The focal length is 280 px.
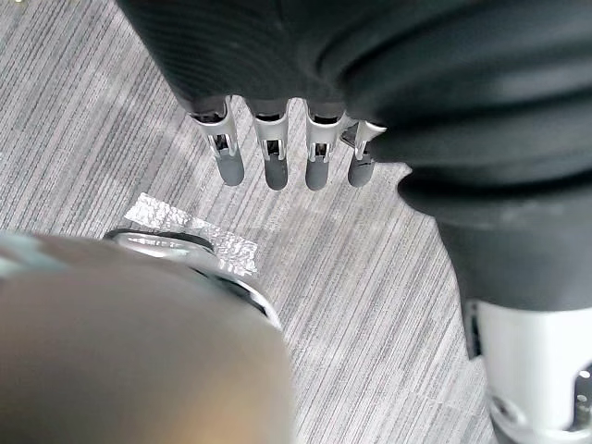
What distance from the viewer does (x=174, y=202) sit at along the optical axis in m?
0.51

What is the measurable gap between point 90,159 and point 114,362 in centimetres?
51.1

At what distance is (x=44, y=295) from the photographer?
3.84 inches

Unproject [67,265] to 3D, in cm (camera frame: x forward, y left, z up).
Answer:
(12.0, 10.2, -1.5)

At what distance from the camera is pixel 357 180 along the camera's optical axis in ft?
0.52

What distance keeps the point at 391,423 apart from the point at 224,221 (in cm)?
59.4

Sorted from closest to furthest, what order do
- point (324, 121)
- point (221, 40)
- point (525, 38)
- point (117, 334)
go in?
point (525, 38), point (221, 40), point (117, 334), point (324, 121)

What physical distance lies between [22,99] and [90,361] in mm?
578

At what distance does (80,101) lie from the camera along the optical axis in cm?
45.8

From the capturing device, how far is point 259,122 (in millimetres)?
139

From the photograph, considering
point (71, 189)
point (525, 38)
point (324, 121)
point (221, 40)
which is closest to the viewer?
point (525, 38)

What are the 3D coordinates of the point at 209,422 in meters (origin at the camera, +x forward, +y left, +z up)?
(0.099, 0.033, -0.068)

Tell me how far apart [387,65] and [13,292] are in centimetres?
13.3

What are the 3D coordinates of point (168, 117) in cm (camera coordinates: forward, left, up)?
(49.1, 23.8, 19.8)

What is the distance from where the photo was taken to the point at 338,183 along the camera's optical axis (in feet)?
1.81

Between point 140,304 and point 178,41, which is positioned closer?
point 178,41

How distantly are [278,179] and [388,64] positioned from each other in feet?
0.46

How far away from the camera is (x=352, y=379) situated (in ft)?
1.99

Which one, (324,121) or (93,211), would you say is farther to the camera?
(93,211)

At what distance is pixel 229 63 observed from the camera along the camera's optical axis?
7.1 centimetres

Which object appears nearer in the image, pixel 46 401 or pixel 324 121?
pixel 46 401

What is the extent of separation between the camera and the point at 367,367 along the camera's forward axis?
613 mm

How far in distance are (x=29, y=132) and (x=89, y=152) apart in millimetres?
90
